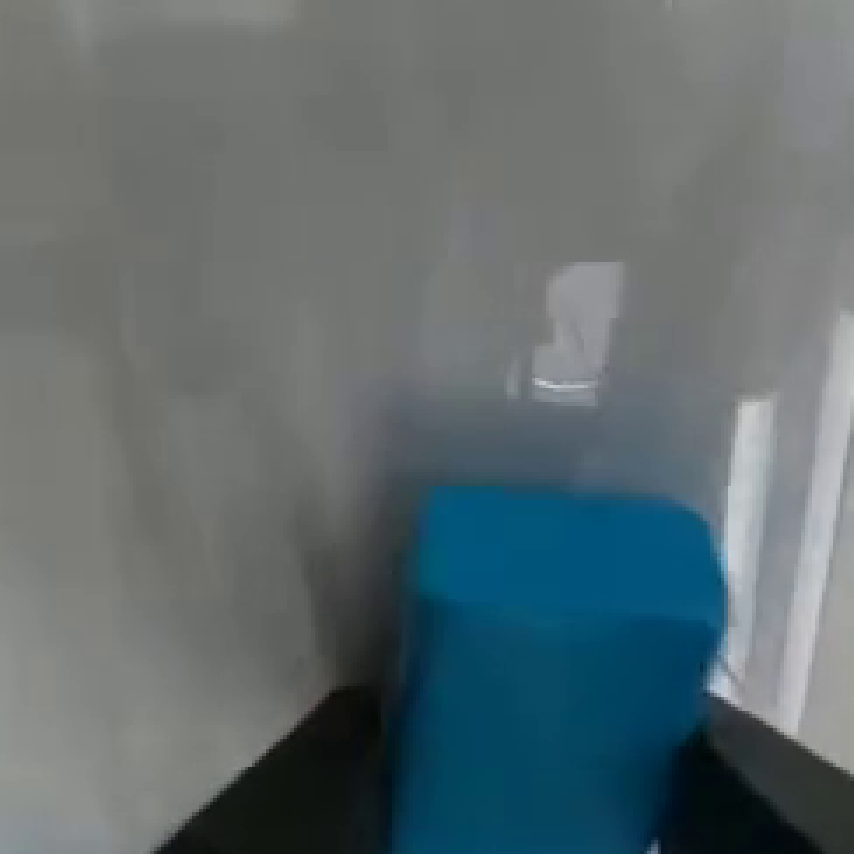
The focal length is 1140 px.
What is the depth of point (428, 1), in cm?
7.3
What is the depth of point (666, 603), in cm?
8.4
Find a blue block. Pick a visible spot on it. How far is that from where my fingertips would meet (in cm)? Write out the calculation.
Where the fingertips would meet: pixel (504, 755), depth: about 10.9 cm
Blue block: pixel (568, 589), depth: about 8.4 cm
Ahead = object depth - fingertip depth = 8.4 - 10.9 = -2.5 cm
Right of the fingertips: about 0.2 cm
Down from the fingertips: about -1.6 cm
Straight-line distance = sqrt(ahead^2 + right^2 + down^2) = sqrt((-2.5)^2 + 0.2^2 + (-1.6)^2) = 3.0 cm
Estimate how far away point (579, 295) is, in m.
0.085
